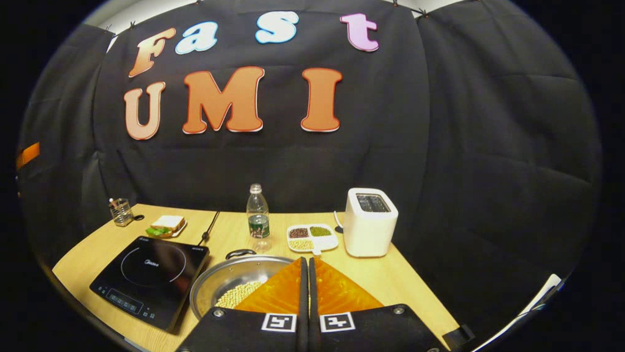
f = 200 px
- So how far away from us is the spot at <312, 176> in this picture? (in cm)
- 84.3 centimetres
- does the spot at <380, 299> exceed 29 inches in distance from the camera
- no
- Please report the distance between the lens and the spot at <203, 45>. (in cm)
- 61.7 centimetres
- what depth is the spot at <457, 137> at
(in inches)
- 26.2 inches
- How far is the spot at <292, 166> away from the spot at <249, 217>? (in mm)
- 377 millimetres
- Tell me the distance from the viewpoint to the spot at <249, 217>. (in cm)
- 49.3 centimetres
